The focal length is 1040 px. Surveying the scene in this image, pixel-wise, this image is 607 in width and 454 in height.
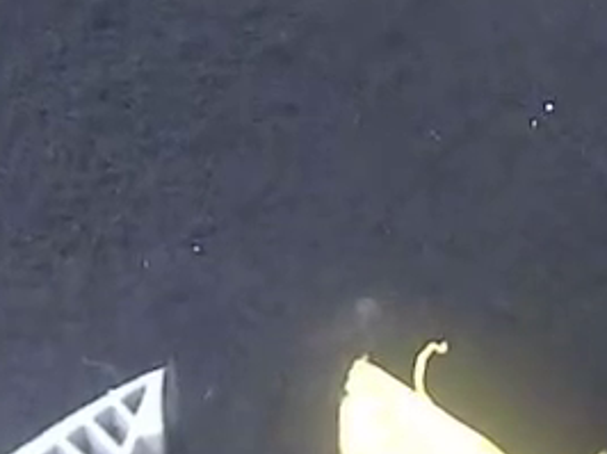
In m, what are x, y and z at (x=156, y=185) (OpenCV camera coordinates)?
(-0.032, -0.009, 0.226)

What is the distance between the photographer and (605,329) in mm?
219

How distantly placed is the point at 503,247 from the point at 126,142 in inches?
3.40

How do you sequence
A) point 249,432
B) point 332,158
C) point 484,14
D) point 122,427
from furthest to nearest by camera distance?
point 484,14, point 332,158, point 249,432, point 122,427

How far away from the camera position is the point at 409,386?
0.684ft

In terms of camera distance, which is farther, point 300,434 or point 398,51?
point 398,51

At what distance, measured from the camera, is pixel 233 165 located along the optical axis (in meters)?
0.231

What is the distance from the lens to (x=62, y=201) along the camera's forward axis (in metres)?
0.221

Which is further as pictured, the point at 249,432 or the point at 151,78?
the point at 151,78

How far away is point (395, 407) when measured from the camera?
0.355 ft

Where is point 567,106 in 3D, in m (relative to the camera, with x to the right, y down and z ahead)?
(0.063, -0.029, 0.249)

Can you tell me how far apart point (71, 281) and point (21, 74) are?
5.6cm

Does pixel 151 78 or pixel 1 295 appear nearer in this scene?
pixel 1 295

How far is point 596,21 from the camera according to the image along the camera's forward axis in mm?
263

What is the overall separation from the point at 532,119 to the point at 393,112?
0.108 ft

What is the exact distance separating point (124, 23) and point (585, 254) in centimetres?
12.0

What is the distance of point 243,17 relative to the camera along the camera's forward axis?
9.97 inches

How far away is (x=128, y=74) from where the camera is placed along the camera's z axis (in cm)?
24.1

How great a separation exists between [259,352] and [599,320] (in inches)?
2.83

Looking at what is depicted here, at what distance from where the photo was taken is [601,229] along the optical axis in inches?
9.12

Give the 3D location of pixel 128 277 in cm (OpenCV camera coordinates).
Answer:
(-3.6, 1.0, 21.4)

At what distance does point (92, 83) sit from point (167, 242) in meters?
0.046

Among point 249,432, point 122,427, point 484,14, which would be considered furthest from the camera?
point 484,14
